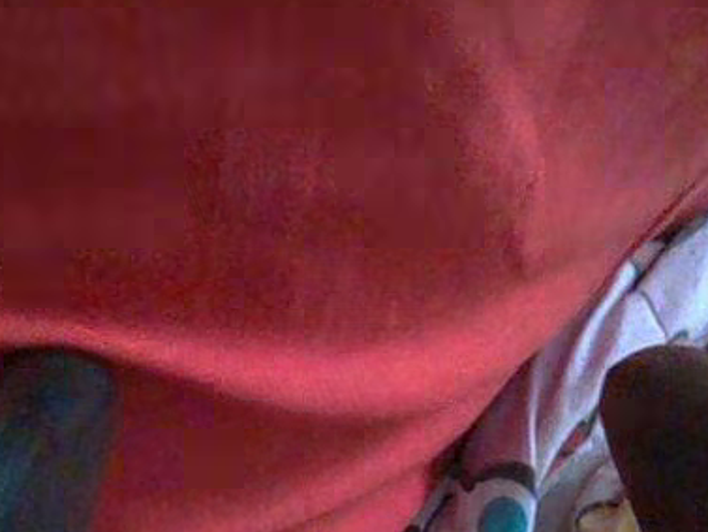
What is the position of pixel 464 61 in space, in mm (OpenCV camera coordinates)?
(13, -24, 93)

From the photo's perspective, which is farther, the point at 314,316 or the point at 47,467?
the point at 314,316

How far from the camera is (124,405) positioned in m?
0.109

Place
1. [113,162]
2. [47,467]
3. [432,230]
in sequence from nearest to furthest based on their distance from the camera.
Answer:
1. [47,467]
2. [113,162]
3. [432,230]

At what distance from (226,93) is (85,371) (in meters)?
0.036

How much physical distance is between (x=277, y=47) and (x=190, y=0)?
0.011 metres

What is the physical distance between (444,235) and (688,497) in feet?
0.159

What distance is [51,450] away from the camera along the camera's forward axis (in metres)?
0.073

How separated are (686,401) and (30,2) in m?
0.083

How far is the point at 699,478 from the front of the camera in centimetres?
8.2

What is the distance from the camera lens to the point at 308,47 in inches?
3.47

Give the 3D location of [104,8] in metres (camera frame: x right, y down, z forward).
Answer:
(-0.026, -0.027, 0.081)

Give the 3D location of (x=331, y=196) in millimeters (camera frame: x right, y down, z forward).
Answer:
(-3, -9, 101)

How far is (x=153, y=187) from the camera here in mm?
95

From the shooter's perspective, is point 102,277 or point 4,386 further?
point 102,277

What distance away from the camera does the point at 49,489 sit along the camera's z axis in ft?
0.236

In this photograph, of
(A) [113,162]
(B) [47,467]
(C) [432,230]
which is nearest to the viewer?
(B) [47,467]

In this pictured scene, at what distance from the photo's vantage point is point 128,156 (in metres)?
0.092

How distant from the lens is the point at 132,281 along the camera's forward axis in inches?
4.00

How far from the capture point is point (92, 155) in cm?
9.1

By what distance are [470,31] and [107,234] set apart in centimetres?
5.1

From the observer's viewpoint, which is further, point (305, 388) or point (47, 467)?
point (305, 388)

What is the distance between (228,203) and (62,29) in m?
0.029
